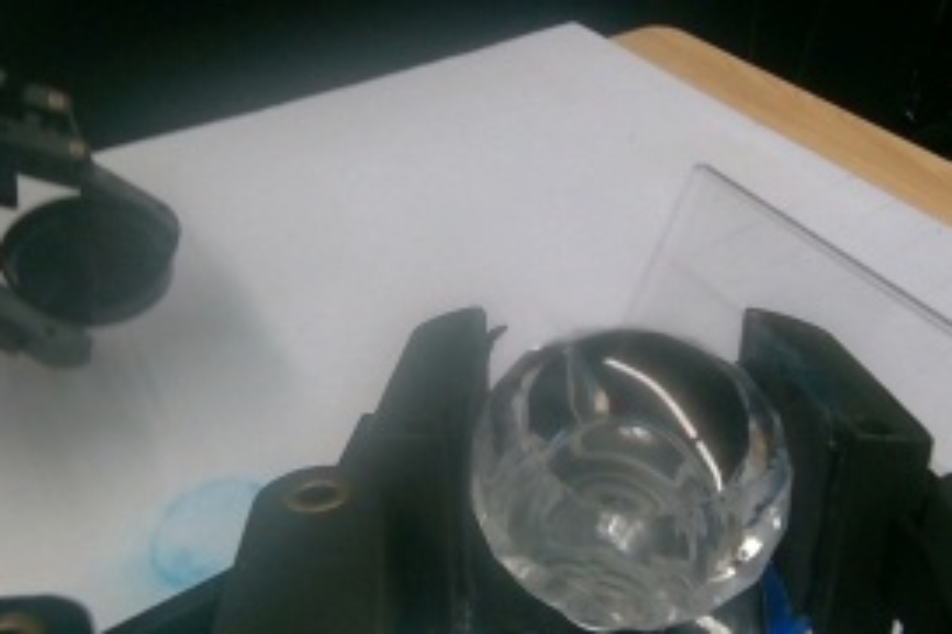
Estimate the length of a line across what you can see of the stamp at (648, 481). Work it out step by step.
Physical size ≈ 3.4 cm
Endpoints: (470, 481), (785, 481)
Size in the image = 785 - 470 = 315 px
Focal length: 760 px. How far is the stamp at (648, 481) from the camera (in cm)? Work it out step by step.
Distance = focal length × physical size / size in the image = 760 × 3.4 / 315 = 8.2 cm
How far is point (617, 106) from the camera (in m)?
0.513
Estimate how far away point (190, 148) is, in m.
0.461
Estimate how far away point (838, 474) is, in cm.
7.7
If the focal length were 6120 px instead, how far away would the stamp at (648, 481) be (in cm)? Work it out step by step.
Distance = focal length × physical size / size in the image = 6120 × 3.4 / 315 = 66.1 cm
